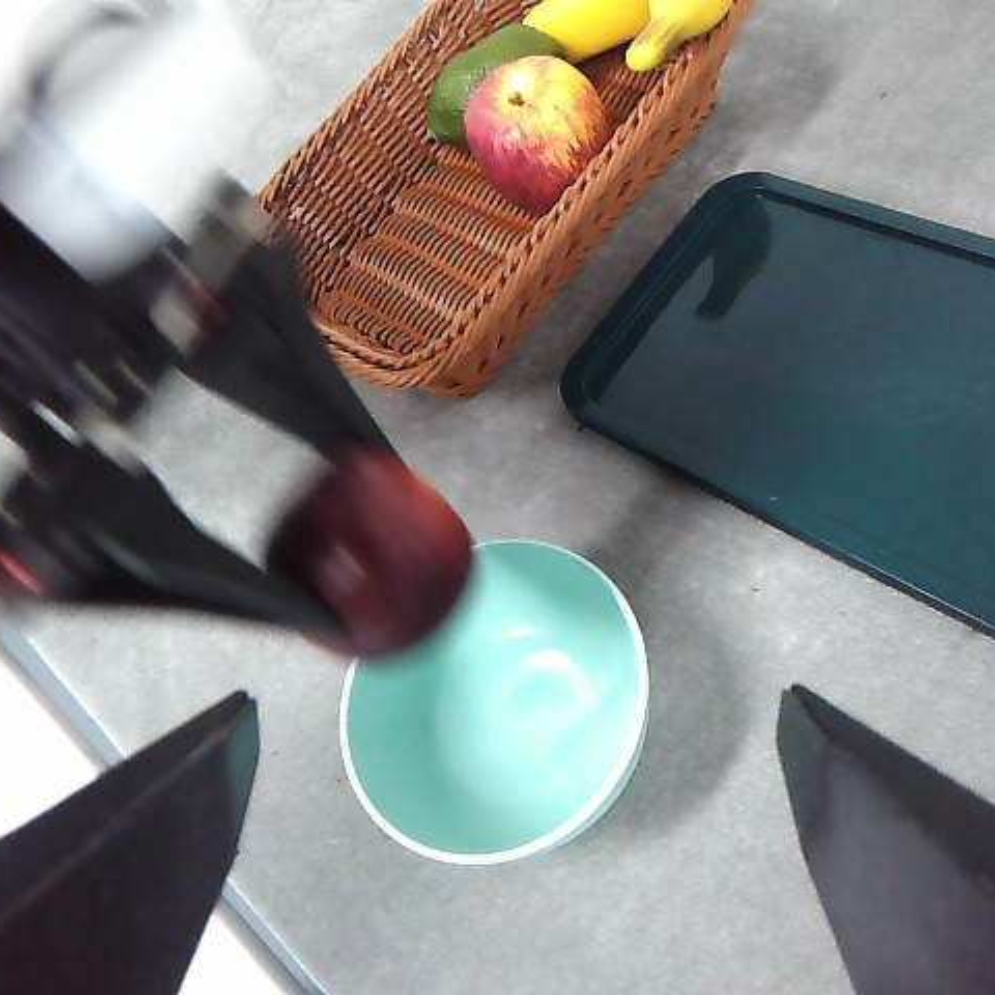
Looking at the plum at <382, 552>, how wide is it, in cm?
4.2

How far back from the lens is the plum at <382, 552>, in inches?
9.1

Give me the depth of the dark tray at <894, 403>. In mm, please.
396

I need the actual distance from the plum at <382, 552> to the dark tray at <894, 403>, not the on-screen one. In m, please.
0.259

